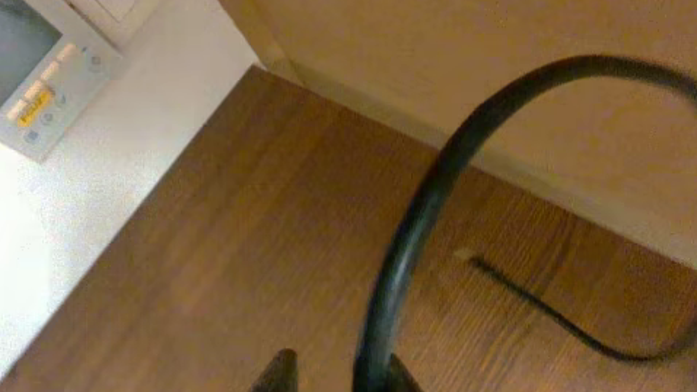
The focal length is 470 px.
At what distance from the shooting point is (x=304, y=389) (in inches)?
16.07

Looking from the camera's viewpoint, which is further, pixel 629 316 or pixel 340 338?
pixel 340 338

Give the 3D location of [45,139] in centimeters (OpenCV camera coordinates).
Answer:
(-26.9, -5.1, 41.3)

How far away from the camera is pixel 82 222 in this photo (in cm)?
49.6

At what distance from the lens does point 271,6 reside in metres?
0.493

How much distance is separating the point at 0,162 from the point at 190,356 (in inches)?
9.53

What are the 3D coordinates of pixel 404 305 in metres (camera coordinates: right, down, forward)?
(0.049, 0.096, 0.415)

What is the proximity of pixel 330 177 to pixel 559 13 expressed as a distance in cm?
27.5

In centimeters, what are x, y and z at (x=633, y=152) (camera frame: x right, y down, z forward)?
(18.8, -2.9, 31.5)

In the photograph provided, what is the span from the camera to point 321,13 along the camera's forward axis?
0.434 metres

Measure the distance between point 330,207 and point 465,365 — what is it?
19.3cm

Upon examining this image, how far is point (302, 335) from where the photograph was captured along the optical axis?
0.428m

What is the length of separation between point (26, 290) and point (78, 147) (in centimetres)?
16.2

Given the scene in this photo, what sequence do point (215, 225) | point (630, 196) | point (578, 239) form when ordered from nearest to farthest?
point (630, 196) → point (578, 239) → point (215, 225)

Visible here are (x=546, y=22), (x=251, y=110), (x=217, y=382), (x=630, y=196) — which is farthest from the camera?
(x=251, y=110)

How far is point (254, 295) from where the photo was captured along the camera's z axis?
0.458m

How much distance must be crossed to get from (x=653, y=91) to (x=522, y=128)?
0.112m

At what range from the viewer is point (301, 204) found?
48.6 centimetres

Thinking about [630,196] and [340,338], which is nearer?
[630,196]

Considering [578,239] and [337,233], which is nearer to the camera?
[578,239]

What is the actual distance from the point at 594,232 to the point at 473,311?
0.395ft

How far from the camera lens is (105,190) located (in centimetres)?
50.2

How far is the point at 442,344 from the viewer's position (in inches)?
15.48
